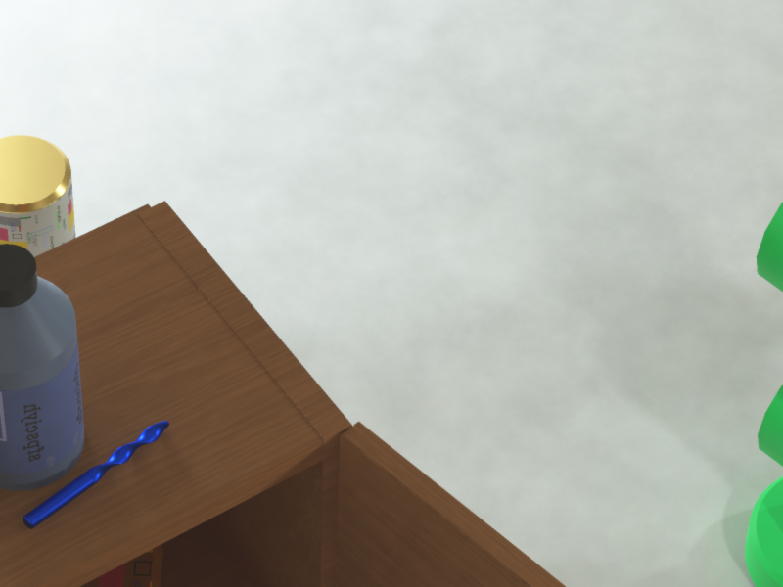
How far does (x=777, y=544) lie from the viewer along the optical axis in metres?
2.128

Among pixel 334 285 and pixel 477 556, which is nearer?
pixel 477 556

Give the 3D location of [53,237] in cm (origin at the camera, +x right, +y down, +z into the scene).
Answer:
(-23.9, -4.0, 223.7)

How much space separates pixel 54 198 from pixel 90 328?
1.734 ft

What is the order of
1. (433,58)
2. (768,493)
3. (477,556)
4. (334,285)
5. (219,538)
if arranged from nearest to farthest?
(477,556), (219,538), (768,493), (334,285), (433,58)

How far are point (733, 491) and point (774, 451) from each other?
14.8cm

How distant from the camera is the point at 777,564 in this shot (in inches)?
83.37

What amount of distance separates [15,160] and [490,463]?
0.396m

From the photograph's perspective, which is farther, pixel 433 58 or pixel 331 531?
pixel 433 58

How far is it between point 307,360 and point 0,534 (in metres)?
0.674

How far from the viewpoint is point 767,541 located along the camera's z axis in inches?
83.83

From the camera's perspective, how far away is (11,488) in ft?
5.326

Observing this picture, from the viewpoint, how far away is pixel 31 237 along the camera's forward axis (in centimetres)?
222.5

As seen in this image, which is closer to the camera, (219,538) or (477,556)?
(477,556)

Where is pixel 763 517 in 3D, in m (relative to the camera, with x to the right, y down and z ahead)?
(0.252, 0.151, 2.142)

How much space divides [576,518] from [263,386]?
21.79 inches

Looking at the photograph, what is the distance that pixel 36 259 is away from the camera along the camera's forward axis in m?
1.725

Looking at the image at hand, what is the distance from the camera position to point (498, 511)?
2.182m

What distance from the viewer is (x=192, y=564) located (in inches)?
73.26

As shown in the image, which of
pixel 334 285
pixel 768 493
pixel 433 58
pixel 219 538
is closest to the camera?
pixel 219 538

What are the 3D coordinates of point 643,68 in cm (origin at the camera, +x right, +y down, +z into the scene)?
(19.6, -17.5, 245.9)

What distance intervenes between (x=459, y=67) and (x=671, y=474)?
1.362 ft

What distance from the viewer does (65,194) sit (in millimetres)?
2220
